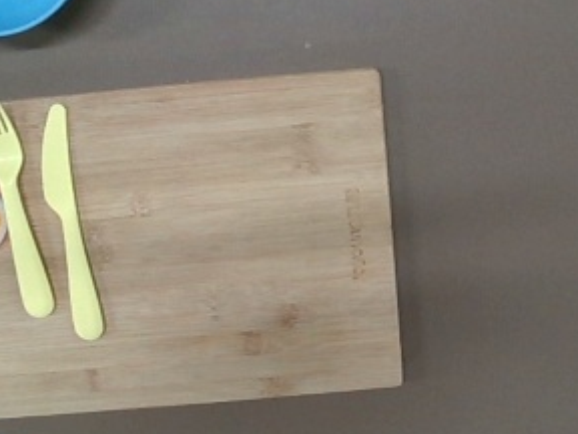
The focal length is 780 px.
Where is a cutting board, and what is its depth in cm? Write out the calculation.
Pixel: (179, 244)
Opposite edges: (147, 89), (173, 405)
Size in pixels = √((173 - 147)² + (405 - 89)²) = 317 px
Physical size ≈ 23.7 cm
Distance = focal length · physical size / size in pixels = 780 · 23.7 / 317 = 58.3 cm
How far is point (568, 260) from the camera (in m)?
0.581
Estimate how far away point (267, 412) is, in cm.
59.9
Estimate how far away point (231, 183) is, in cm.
55.8
